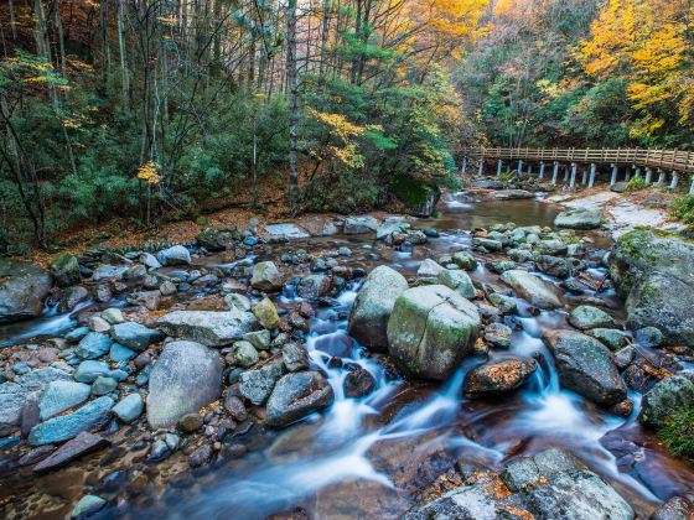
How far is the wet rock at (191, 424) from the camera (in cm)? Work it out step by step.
Edges: (176, 427), (203, 417)
Actual size ~ 31.0 cm
Apparent size = sqrt((203 - 176)**2 + (427 - 417)**2) = 29 px
Focal length ~ 360 px
Depth = focal length * actual size / apparent size = 360 * 31.0 / 29 = 384.8 cm
